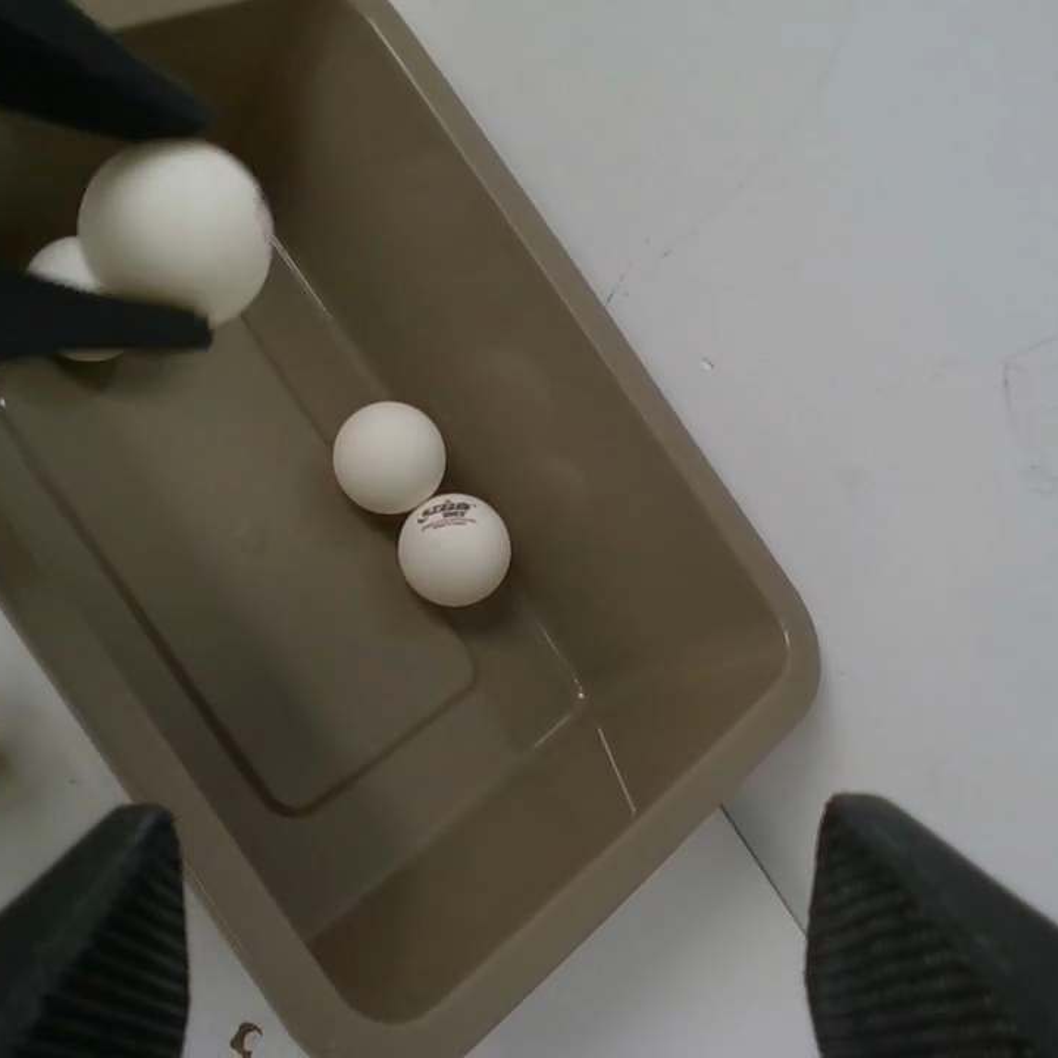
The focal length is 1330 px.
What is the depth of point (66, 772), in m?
0.40
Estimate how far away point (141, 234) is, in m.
0.28
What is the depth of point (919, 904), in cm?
9.4
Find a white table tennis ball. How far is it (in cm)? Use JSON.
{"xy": [171, 218], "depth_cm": 27.9}
